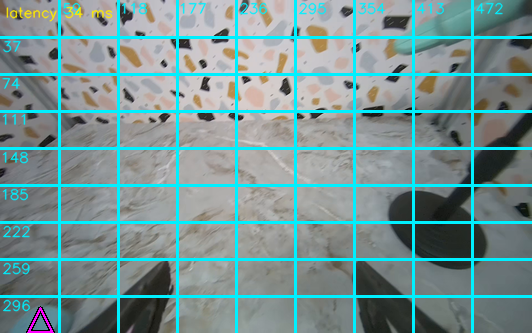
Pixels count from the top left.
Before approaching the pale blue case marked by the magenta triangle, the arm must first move 0.273m left and 0.178m down.
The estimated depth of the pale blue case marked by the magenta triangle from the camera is 0.231m.
